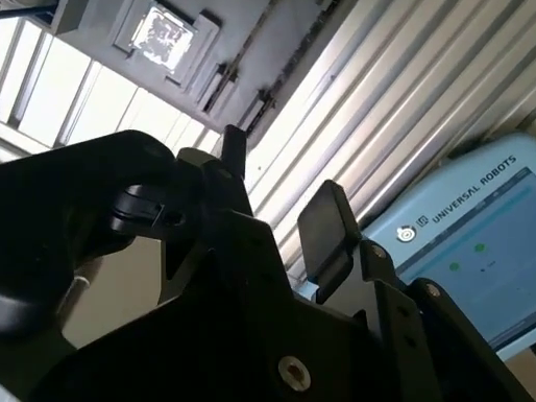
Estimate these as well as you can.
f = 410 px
Q1. Determine whether the square silver processor chip must move left or right to become horizontally centred in the image.
A1. right

Q2. if the fingers only open to 3 in, is the square silver processor chip narrow enough for them?
A2. yes

